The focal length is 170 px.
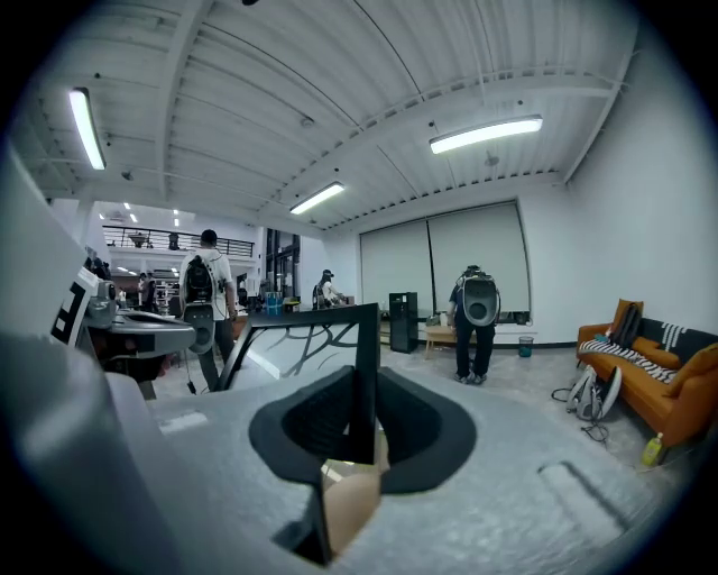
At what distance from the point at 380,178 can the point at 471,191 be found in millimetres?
1705

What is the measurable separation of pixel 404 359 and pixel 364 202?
3.078m

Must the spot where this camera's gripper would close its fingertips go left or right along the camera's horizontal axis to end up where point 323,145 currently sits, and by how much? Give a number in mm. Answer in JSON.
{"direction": "left", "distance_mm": 495}

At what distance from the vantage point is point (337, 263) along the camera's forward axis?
456.6cm

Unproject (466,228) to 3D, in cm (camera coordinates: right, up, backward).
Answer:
(198.5, 106.6, -293.3)

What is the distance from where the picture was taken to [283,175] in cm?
223.1

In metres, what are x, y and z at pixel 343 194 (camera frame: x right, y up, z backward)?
(-0.376, 1.674, -2.992)

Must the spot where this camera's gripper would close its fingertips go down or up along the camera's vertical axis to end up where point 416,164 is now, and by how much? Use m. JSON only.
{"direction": "up", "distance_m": 1.830}

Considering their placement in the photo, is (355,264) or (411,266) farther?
(355,264)

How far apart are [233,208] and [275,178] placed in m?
1.383

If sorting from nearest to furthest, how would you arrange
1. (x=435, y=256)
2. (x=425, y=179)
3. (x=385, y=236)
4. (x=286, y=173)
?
1. (x=286, y=173)
2. (x=425, y=179)
3. (x=435, y=256)
4. (x=385, y=236)

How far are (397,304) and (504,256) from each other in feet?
7.033

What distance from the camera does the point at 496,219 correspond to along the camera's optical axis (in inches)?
101.78

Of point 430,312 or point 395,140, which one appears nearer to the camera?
point 395,140

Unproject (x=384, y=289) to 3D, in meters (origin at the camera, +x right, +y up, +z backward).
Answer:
(0.481, -0.134, -3.966)

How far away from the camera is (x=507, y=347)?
2.330 metres

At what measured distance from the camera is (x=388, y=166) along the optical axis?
2.250m

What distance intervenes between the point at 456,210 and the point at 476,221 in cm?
46.1

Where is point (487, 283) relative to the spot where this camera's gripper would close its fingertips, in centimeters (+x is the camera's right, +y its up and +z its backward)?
(115.2, 5.2, -127.0)

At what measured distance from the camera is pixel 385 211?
11.913 ft

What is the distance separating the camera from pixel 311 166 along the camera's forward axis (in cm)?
210.0

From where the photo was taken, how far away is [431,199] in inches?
119.90

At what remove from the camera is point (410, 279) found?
3619 mm

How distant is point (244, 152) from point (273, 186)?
88.1cm

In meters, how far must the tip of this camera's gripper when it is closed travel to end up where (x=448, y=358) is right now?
2.909

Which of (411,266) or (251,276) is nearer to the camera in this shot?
(411,266)

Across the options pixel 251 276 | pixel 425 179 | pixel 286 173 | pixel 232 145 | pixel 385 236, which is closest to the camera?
pixel 232 145
